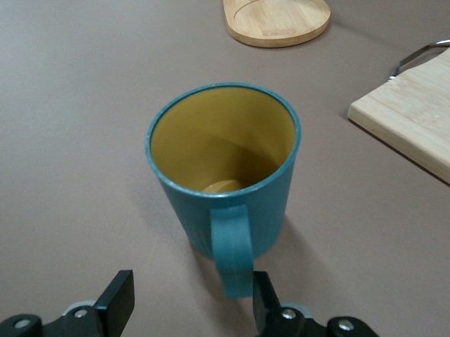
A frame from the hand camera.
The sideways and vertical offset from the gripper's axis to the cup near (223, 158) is 0.020 meters to the right and 0.076 meters up.
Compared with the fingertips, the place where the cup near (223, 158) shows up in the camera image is higher.
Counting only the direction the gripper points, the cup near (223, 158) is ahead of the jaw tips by 0.066 meters.
